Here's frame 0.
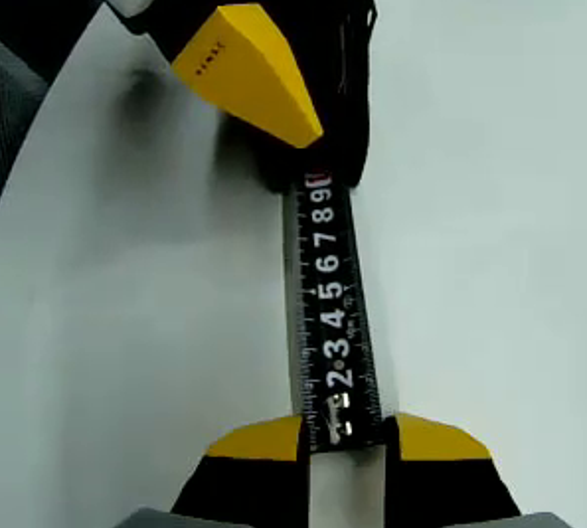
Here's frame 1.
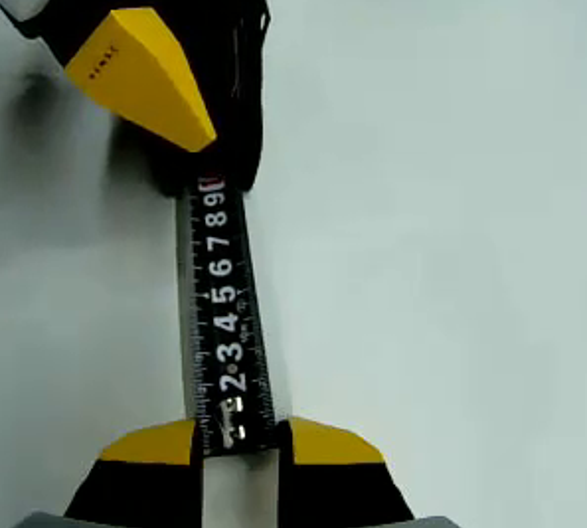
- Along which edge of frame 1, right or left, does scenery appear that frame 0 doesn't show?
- right
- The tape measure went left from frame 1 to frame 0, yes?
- no
